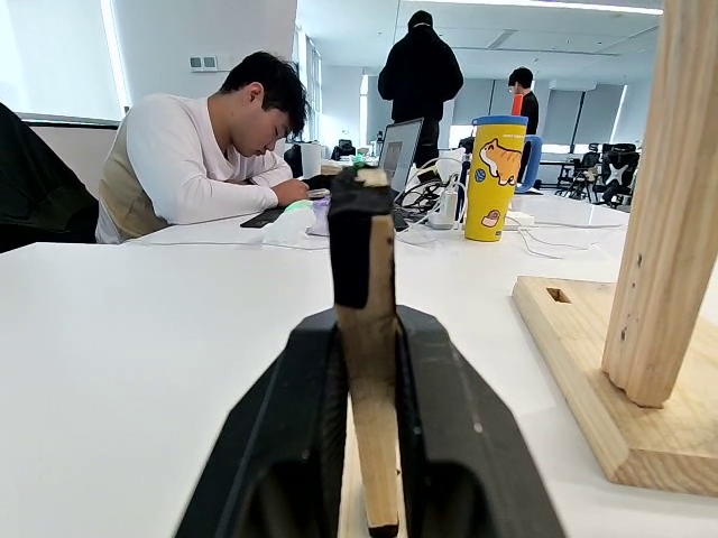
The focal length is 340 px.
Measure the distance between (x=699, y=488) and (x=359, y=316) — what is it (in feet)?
0.623

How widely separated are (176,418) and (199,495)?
0.165 meters

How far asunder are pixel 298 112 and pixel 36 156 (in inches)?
31.81

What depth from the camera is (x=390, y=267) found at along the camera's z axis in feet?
0.221

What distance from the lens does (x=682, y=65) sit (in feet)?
0.403

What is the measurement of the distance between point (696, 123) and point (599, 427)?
14.0 centimetres

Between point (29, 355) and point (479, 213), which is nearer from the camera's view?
point (29, 355)

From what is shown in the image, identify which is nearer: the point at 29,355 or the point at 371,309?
the point at 371,309

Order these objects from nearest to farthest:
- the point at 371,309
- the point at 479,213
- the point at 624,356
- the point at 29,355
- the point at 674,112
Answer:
the point at 371,309 → the point at 674,112 → the point at 624,356 → the point at 29,355 → the point at 479,213

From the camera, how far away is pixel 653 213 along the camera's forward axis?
154 mm

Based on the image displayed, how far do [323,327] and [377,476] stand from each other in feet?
0.156

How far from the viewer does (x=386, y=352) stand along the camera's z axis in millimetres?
76

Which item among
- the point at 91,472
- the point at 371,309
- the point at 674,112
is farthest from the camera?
the point at 91,472

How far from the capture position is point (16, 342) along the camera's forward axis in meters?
0.249

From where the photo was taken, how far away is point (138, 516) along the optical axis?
0.139m

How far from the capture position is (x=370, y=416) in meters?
0.084

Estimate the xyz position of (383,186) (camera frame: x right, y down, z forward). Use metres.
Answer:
(0.003, -0.022, 0.069)

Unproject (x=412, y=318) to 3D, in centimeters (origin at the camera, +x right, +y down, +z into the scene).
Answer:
(1.1, 0.6, 8.0)

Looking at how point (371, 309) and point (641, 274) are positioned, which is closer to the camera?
point (371, 309)

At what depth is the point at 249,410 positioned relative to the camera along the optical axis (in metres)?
0.062

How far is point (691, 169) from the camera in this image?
0.427ft

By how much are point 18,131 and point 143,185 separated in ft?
2.107

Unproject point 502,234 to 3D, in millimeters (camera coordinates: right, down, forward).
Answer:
(236, -103, 590)
